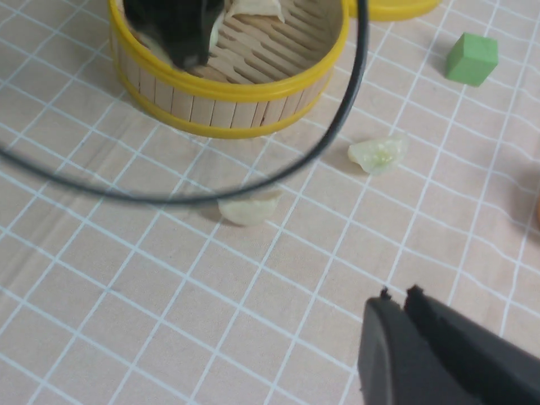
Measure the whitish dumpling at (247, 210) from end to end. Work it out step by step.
True span ~ 5.0 cm
Edges: (222, 215), (277, 205)
Span in pixels = sqrt((277 - 222)**2 + (215 - 205)**2) = 56 px
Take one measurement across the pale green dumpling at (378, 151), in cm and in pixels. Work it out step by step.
True span ~ 3.2 cm
Edges: (376, 139), (383, 172)
Span in pixels = sqrt((383 - 376)**2 + (172 - 139)**2) = 34 px
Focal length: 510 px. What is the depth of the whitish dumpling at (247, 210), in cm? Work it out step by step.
Depth = focal length * true span / span in pixels = 510 * 5.0 / 56 = 45.5 cm
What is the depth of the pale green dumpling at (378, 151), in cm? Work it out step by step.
Depth = focal length * true span / span in pixels = 510 * 3.2 / 34 = 48.0 cm
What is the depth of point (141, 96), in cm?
47.0
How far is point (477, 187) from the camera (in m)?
0.472
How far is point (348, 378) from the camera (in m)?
0.382
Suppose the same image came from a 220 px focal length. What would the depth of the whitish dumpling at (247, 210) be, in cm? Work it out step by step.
Depth = focal length * true span / span in pixels = 220 * 5.0 / 56 = 19.6 cm
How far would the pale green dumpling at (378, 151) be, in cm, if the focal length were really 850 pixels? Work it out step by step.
Depth = focal length * true span / span in pixels = 850 * 3.2 / 34 = 80.0 cm
